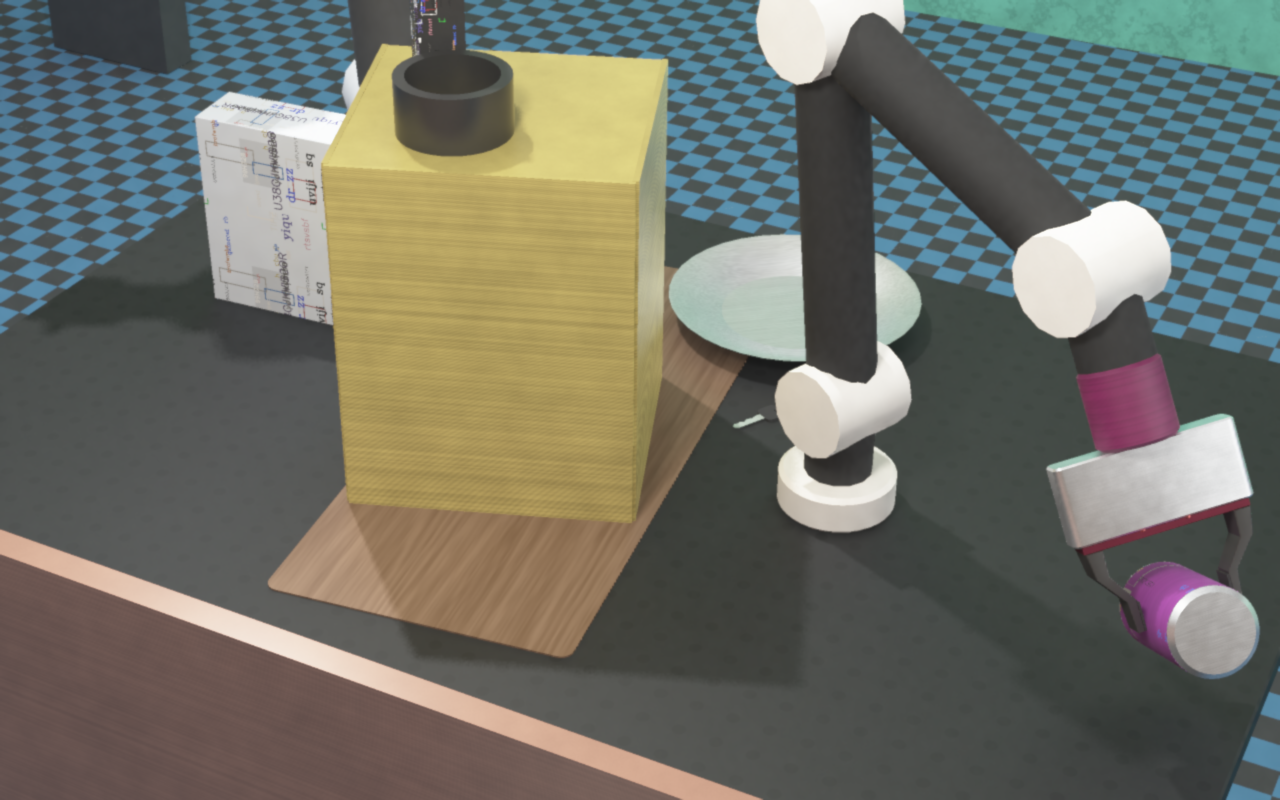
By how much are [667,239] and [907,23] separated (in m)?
2.761

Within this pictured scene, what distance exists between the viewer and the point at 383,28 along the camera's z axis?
215.4 cm

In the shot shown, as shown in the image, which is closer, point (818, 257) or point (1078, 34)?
point (818, 257)

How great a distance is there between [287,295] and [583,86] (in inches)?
17.57

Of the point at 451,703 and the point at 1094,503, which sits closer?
the point at 451,703

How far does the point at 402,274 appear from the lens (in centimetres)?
169.7

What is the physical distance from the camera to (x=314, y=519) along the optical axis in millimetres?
1806

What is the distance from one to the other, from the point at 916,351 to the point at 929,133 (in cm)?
50.3

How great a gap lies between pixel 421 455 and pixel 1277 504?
730 millimetres

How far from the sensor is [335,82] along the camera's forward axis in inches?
178.78

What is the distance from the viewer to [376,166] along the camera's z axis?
5.420 ft

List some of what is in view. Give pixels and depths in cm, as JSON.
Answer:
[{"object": "box", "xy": [267, 203], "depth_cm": 202.7}, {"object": "key", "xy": [761, 416], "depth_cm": 194.2}]

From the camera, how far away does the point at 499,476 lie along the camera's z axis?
1.793m

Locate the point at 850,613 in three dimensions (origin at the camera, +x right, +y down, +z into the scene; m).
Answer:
(0.167, 0.169, 1.708)

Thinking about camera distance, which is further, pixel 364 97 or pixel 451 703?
pixel 364 97

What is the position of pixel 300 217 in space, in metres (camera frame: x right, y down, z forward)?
(-0.319, -0.171, 2.020)

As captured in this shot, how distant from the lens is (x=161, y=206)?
406.4 cm

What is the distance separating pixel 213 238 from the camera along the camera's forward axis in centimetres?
207.5
